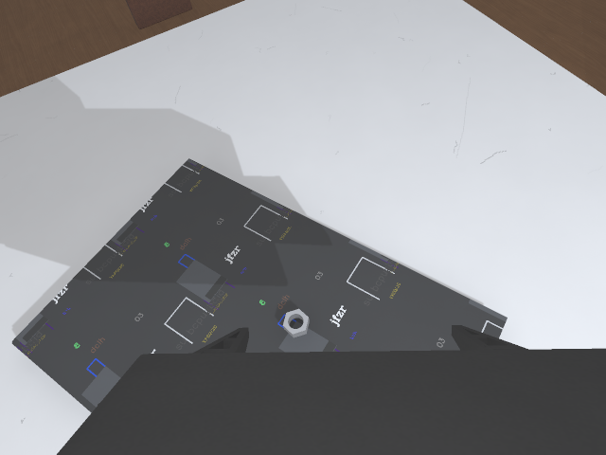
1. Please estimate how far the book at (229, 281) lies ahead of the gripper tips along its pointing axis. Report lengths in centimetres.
8.9 cm
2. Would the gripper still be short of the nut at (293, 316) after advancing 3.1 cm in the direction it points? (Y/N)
Y
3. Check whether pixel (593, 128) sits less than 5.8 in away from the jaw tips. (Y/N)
N
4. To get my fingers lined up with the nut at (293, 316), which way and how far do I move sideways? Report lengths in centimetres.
2.5 cm to the left
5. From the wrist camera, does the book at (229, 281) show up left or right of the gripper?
left
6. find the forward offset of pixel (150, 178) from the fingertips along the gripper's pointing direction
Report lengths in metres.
0.162 m
